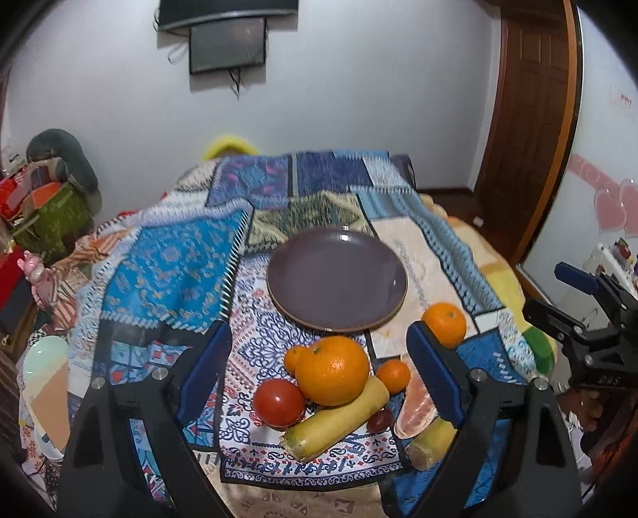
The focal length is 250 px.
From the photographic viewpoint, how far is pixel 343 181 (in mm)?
595

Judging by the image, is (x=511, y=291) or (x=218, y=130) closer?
(x=511, y=291)

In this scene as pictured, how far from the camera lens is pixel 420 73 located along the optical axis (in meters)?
1.204

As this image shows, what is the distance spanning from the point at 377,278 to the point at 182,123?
1.297 meters

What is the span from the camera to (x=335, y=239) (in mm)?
396

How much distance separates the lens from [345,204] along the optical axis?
53.2cm

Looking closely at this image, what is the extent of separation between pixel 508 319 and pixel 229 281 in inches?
16.76

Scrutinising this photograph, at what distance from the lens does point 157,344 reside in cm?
22.2

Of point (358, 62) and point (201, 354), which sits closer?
point (201, 354)

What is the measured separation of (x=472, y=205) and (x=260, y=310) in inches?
88.95

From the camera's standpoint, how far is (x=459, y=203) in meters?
1.919

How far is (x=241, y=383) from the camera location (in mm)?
225

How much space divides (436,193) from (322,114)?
49.18 inches

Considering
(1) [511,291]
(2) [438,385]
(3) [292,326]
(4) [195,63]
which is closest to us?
(2) [438,385]

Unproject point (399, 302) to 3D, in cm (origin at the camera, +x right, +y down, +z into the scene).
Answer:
(10.1, 5.8, 29.6)

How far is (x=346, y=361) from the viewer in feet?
0.613

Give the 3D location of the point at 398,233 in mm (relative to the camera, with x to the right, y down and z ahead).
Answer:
(149, -44, 451)

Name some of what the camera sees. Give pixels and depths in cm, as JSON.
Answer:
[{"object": "empty purple plate", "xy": [337, 285], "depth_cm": 33.7}, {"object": "quilt-covered bed", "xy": [168, 271], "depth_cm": 31.2}, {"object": "tomato", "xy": [279, 401], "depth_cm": 18.1}, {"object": "yellow corn cob", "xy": [337, 418], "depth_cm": 17.8}]
